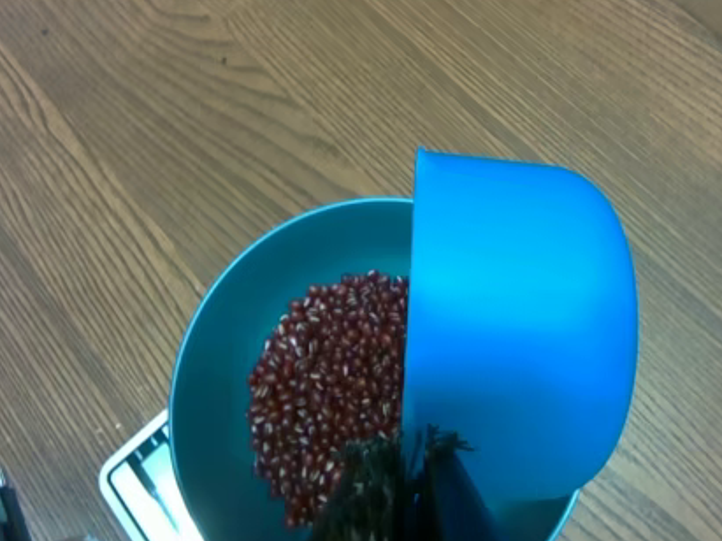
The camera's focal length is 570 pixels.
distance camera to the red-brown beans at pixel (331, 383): 27.4 cm
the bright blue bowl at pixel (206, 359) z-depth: 25.3 cm
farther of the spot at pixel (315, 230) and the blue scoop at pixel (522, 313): The spot at pixel (315, 230)
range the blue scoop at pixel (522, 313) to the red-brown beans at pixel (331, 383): 18.8 cm
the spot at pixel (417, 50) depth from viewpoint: 39.2 cm
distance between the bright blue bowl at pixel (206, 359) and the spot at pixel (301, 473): 6.8 cm
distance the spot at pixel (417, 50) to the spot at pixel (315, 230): 19.8 cm
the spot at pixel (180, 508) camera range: 30.5 cm
